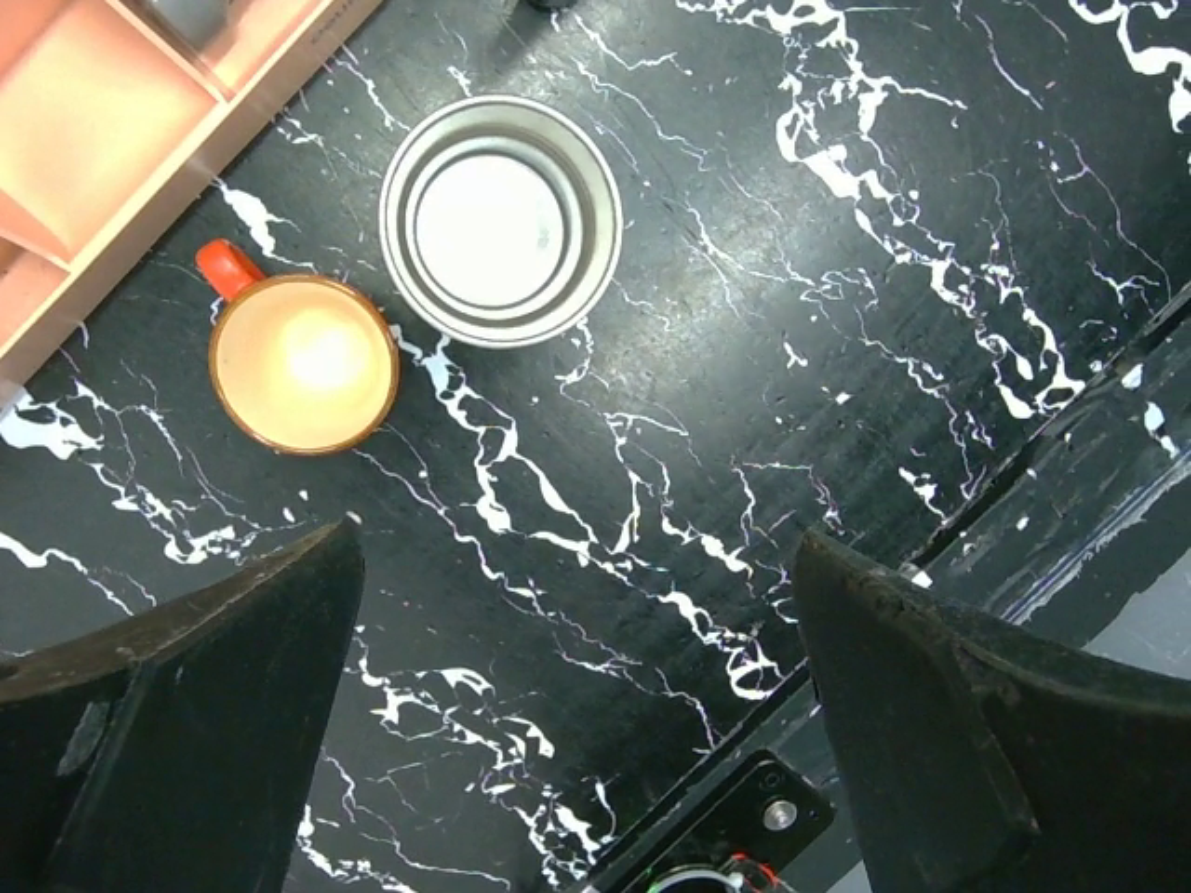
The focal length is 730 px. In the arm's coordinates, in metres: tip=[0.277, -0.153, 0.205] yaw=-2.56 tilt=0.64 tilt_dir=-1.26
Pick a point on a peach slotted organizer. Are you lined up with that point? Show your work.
Peach slotted organizer: pixel (121, 121)
Spot straight below the gripper: (498, 389)
Error right in the picture ≈ -0.133 m
Error up in the picture ≈ 0.103 m
Picture right, in the arm's axes = (cos(yaw), sin(yaw)) = (cos(-2.56), sin(-2.56)) = (-0.836, -0.549)
Picture up, in the arm's axes = (-sin(yaw), cos(yaw)) = (0.549, -0.836)
Move = error right · picture right + error up · picture up = -0.133 · (-0.836, -0.549) + 0.103 · (0.549, -0.836) = (0.168, -0.013) m
Target = tip + move = (0.277, -0.153) + (0.168, -0.013) = (0.445, -0.166) m
Length of the move = √(0.168² + (-0.013)²) = 0.169 m
Lined up (within 0.02 m)? 0.169 ≥ 0.02, so no
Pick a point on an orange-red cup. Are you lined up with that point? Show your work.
Orange-red cup: pixel (304, 363)
Spot straight below the gripper: (498, 389)
Error right in the picture ≈ -0.075 m
Error up in the picture ≈ 0.019 m
Picture right, in the arm's axes = (cos(yaw), sin(yaw)) = (cos(-2.56), sin(-2.56)) = (-0.836, -0.549)
Picture up, in the arm's axes = (-sin(yaw), cos(yaw)) = (0.549, -0.836)
Move = error right · picture right + error up · picture up = -0.075 · (-0.836, -0.549) + 0.019 · (0.549, -0.836) = (0.073, 0.025) m
Target = tip + move = (0.277, -0.153) + (0.073, 0.025) = (0.350, -0.128) m
Length of the move = √(0.073² + 0.025²) = 0.077 m
Lined up (within 0.02 m)? 0.077 ≥ 0.02, so no
